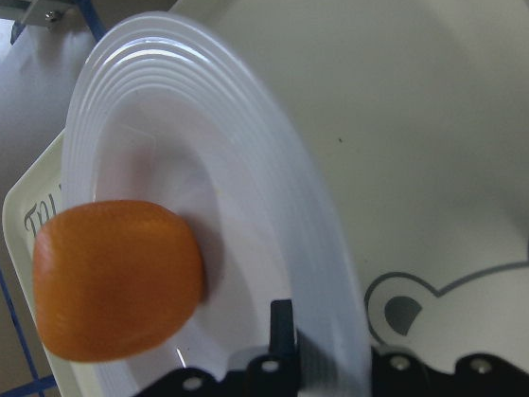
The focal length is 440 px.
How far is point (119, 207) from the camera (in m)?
0.213
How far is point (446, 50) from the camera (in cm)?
15.8
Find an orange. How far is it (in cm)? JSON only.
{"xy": [117, 266], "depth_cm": 18.8}
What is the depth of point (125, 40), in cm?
18.8
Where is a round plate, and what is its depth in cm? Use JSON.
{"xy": [174, 127], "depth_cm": 20.3}
